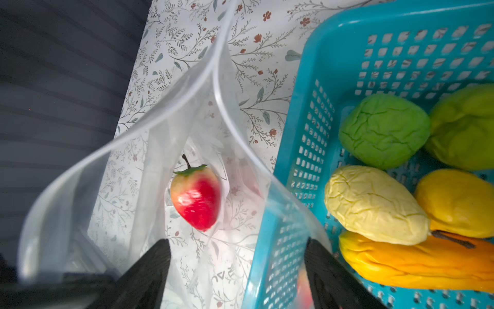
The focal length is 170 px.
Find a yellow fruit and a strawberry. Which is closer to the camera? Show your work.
Yellow fruit: at (436, 264), depth ≈ 14.3 cm
Strawberry: at (194, 189), depth ≈ 20.1 cm
Compare the depths: 14.3 < 20.1
Closer: yellow fruit
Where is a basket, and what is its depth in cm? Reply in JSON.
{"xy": [414, 50], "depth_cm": 14.9}
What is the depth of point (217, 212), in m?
0.220
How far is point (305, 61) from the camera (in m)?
0.160
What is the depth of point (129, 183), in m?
0.430
